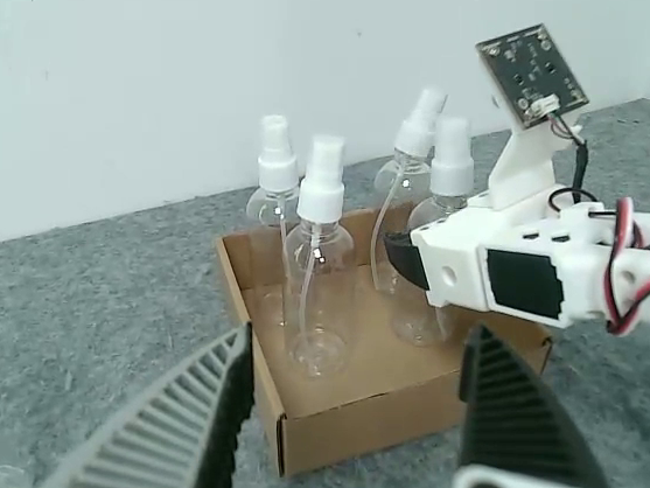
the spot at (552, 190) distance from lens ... 24.2 centimeters
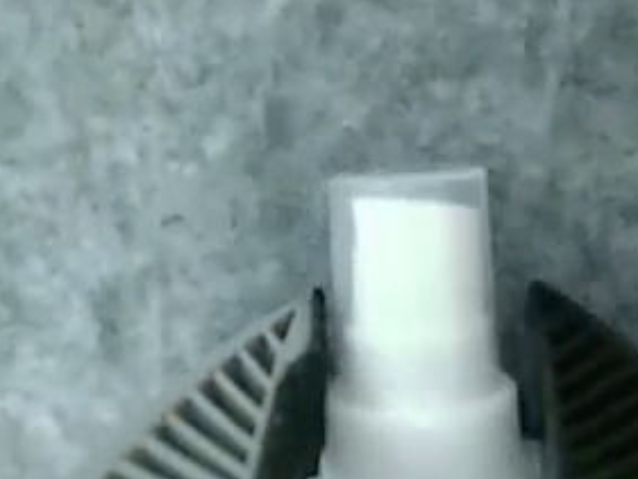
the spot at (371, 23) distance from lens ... 14.2 centimeters
